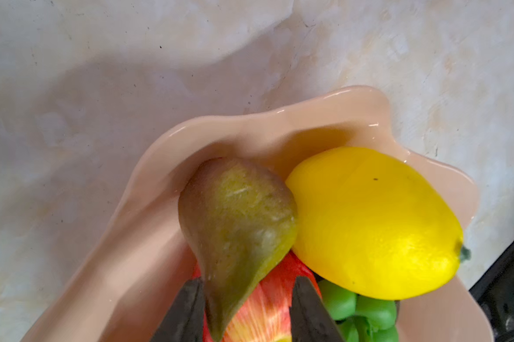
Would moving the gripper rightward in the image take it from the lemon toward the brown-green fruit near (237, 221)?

no

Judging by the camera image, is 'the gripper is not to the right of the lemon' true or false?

true

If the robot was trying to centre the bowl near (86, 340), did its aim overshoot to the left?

no

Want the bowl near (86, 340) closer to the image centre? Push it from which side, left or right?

left

